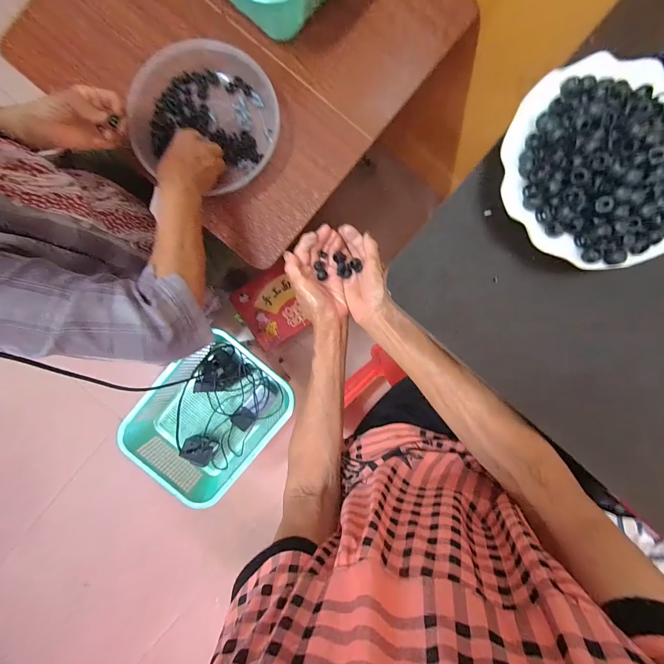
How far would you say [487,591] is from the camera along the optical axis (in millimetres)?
218

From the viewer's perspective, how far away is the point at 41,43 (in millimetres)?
494

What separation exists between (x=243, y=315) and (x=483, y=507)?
2.526 ft

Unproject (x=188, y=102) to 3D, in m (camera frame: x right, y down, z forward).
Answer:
(-0.233, -0.372, 0.499)

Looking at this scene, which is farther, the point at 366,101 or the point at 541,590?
the point at 366,101

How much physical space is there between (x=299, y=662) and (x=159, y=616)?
2045 mm

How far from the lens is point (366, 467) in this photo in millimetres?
403

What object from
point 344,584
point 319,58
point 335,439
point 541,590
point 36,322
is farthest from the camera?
point 319,58

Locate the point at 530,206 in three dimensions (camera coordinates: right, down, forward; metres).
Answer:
(0.182, -0.115, 0.282)

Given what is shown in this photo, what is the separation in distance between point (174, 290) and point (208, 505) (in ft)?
2.146

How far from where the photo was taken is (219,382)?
32.89 inches

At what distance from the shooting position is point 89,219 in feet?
1.450

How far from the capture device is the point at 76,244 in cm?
37.5

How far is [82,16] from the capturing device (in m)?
0.495

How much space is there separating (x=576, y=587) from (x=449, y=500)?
0.364 ft

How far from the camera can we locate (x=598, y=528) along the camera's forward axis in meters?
0.235

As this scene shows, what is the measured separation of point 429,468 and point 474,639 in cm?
19.6

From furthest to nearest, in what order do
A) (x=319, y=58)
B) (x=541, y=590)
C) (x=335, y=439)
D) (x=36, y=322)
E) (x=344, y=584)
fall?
1. (x=319, y=58)
2. (x=335, y=439)
3. (x=36, y=322)
4. (x=344, y=584)
5. (x=541, y=590)

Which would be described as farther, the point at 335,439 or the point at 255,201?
the point at 255,201

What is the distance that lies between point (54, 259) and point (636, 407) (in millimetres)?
632

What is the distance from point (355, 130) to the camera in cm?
51.1

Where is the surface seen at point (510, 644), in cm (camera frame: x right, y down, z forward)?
(10.4, 18.2, 18.0)

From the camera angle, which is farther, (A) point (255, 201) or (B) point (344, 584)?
(A) point (255, 201)
